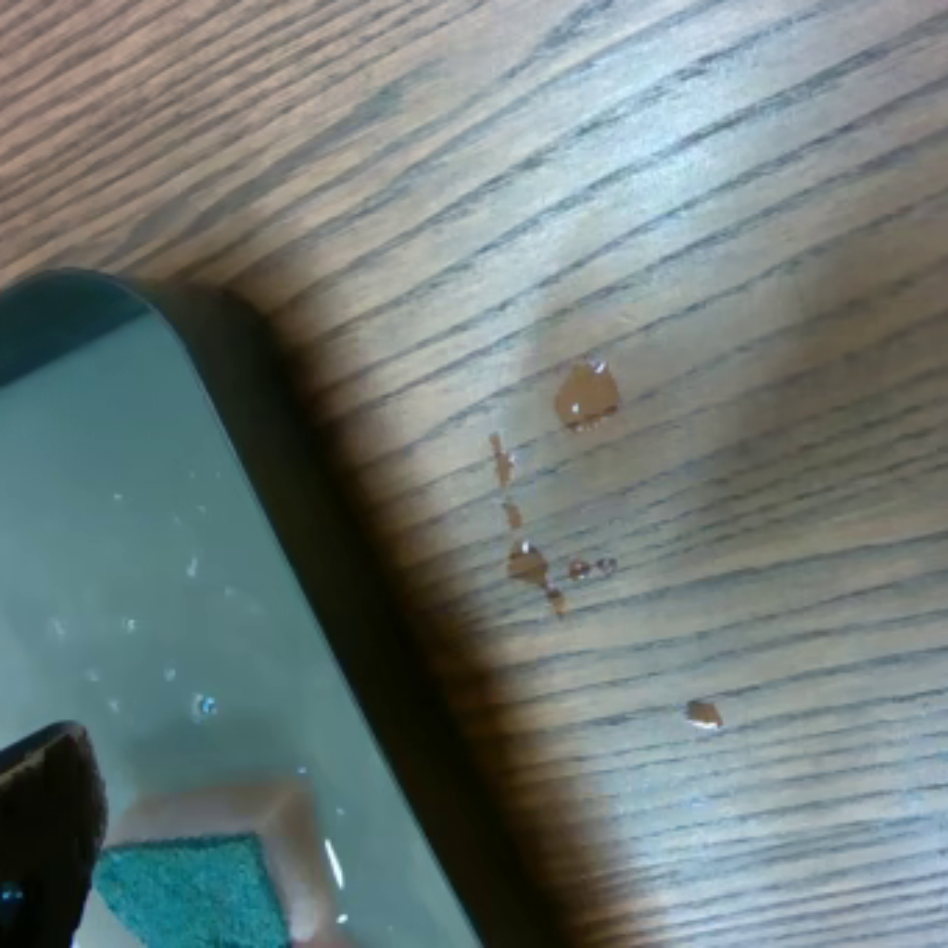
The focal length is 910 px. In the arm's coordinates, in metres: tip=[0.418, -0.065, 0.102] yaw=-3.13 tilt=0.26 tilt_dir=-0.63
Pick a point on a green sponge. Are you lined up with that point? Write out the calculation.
Green sponge: pixel (187, 891)
Spot straight below the gripper: (635, 474)
Error right in the image ~ -0.102 m
Error up in the image ~ -0.106 m
Image right, in the arm's axes = (cos(yaw), sin(yaw)) = (cos(-3.13), sin(-3.13)) = (-1.000, -0.012)
Image up, in the arm's axes = (-sin(yaw), cos(yaw)) = (0.012, -1.000)
Move = error right * image right + error up * image up = -0.102 * (-1.000, -0.012) + (-0.106) * (0.012, -1.000) = (0.101, 0.107) m
Target = tip + move = (0.418, -0.065) + (0.101, 0.107) = (0.519, 0.042) m
Distance to move = sqrt(0.101**2 + 0.107**2) = 0.147 m
Lined up (within 0.02 m)? 0.147 >= 0.02, so no
